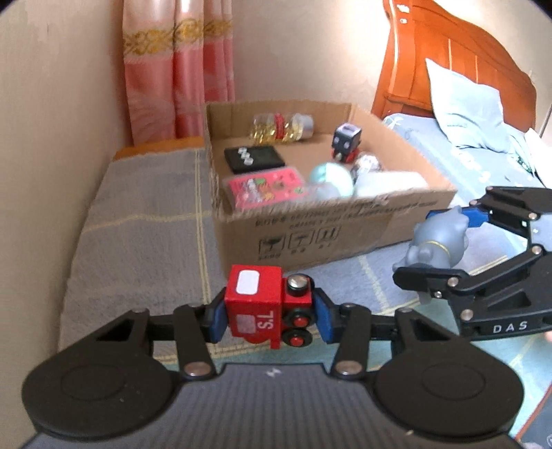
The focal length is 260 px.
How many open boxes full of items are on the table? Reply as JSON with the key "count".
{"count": 1}
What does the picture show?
A black gripper holds a small red object over a table with a lace-edged cloth, with an open box of assorted items behind it and a wooden bed headboard in the background.
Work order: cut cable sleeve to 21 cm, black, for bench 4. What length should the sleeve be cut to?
The sleeve should be cut to 21 cm.
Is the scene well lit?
Yes, the scene is bright and evenly lit.
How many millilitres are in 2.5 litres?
There are 2,500 millilitres in 2.5 litres.
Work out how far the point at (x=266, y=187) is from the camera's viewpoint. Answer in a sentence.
The depth is 26.4 cm.
